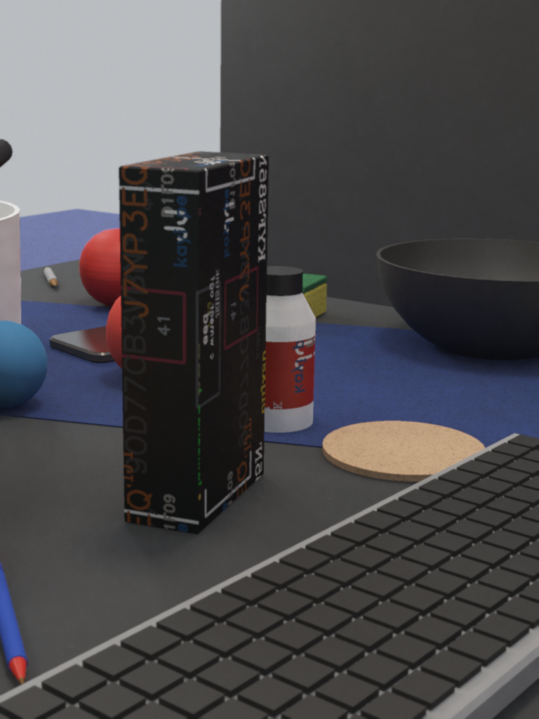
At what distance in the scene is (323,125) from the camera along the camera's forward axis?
1.406 m

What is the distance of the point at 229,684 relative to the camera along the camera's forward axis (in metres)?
0.408

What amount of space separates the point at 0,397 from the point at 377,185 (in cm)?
73.9

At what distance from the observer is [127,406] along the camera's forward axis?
1.877 feet

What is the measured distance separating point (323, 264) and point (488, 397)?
660 mm

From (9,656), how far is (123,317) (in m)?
0.178

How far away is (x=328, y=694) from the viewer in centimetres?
40.2

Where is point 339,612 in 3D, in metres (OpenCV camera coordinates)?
(0.027, 0.099, 0.461)

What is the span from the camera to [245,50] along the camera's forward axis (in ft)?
4.744

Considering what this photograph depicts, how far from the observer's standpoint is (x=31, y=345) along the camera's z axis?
748 millimetres

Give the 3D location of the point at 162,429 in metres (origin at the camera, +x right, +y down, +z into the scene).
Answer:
(-0.052, 0.034, 0.568)

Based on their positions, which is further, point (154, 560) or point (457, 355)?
point (457, 355)

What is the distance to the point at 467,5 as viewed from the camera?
1272 mm

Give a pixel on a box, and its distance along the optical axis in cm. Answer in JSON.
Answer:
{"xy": [192, 334], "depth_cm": 55.0}

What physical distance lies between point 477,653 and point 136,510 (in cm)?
21.2

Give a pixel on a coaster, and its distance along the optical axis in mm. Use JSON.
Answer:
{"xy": [398, 449], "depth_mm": 688}

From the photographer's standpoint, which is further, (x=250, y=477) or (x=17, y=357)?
(x=17, y=357)

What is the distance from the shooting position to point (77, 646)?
1.536 feet

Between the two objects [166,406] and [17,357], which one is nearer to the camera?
[166,406]
